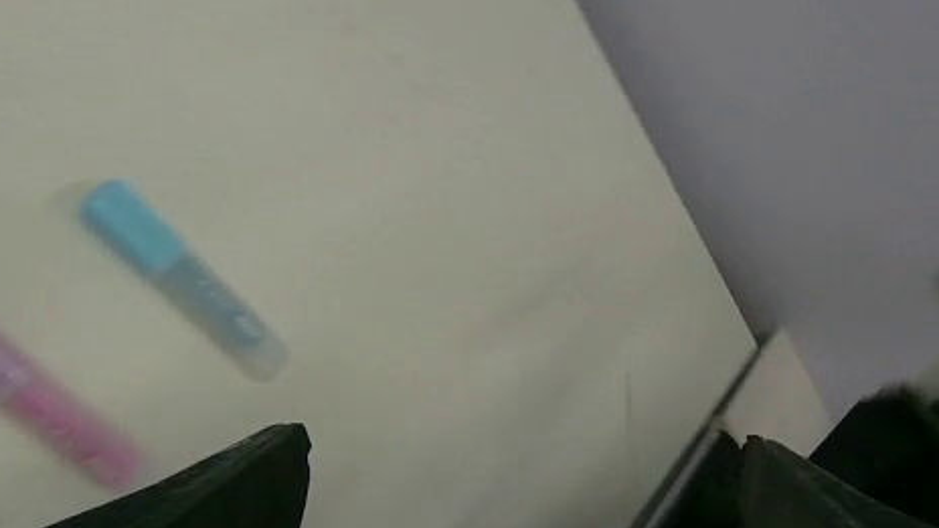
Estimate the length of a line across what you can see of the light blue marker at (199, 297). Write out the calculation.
Physical size ≈ 11.8 cm
Edge pixels: (91, 190), (275, 373)
Apparent size = √((275 - 91)² + (373 - 190)²) = 260 px
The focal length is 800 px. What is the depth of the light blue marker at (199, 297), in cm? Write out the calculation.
Depth = focal length · physical size / apparent size = 800 · 11.8 / 260 = 36.3 cm
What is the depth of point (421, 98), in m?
0.55
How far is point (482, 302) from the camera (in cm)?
54.1
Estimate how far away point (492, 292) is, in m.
0.55
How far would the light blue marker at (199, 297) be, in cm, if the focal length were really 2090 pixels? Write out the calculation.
Depth = focal length · physical size / apparent size = 2090 · 11.8 / 260 = 94.9 cm
